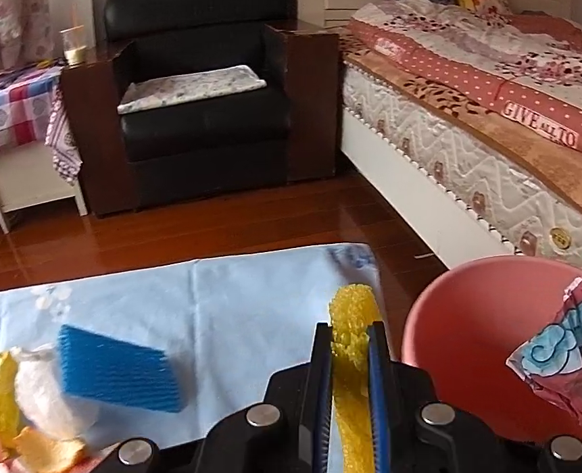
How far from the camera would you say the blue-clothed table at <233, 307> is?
Along the camera's viewing axis, the blue-clothed table at <233, 307> is 36 centimeters out.

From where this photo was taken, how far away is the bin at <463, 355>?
The bin at <463, 355> sits 36 centimeters from the camera.

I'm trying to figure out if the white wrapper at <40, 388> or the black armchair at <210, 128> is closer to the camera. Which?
Between the black armchair at <210, 128> and the white wrapper at <40, 388>, the nearer to the camera turns out to be the white wrapper.

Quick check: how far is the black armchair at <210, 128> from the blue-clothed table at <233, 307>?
The 3D distance between the black armchair at <210, 128> and the blue-clothed table at <233, 307> comes to 104 centimeters.

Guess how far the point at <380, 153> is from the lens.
As far as I can tell, the point at <380, 153> is 122 centimeters from the camera.

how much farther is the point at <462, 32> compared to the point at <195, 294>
Along the depth axis, the point at <462, 32> lies beyond the point at <195, 294> by 71 centimeters.

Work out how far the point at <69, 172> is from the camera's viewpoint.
From where the picture was taken, the point at <69, 172> is about 126 centimeters away.

